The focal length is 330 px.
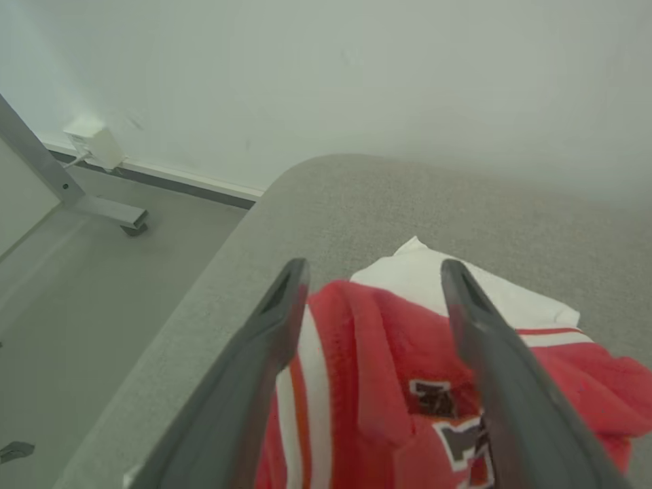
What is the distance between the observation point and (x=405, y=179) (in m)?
0.315

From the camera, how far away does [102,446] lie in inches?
7.28

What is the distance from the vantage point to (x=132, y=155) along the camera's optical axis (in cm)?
71.7

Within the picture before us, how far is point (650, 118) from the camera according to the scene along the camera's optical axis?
32.4 centimetres

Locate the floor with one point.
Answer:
[29,325]

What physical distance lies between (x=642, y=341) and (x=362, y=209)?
0.219 m

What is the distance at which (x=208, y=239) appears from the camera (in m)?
0.732

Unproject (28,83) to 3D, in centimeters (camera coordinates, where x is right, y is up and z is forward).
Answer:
(-56.2, 30.4, 66.3)

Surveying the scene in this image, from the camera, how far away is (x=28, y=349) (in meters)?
0.599

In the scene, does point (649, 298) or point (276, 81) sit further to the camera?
point (276, 81)

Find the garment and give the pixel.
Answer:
[389, 353]

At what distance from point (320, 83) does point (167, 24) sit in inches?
8.79

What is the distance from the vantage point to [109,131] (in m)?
0.685

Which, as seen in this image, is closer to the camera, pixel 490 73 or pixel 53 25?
pixel 490 73

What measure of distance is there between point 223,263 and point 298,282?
177 mm

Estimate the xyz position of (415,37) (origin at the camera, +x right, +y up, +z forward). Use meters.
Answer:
(0.100, 0.233, 0.366)

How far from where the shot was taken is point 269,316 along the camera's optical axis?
0.278ft

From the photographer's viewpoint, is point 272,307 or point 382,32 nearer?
point 272,307

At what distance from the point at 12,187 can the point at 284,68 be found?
56.0cm
